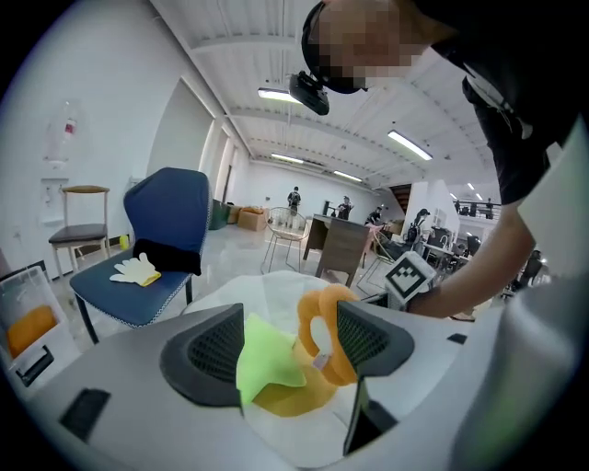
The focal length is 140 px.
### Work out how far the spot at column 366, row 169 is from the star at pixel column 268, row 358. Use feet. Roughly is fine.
19 feet.

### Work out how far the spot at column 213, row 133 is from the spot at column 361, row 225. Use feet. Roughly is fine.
12 feet.

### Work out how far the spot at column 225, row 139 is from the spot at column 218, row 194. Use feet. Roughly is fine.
5 feet.

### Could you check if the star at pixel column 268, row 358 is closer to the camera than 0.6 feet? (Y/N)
N.

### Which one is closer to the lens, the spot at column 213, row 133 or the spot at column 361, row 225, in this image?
The spot at column 361, row 225.

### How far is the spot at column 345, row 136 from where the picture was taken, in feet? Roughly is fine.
9 feet.

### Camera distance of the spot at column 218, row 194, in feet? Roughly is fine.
13 feet.

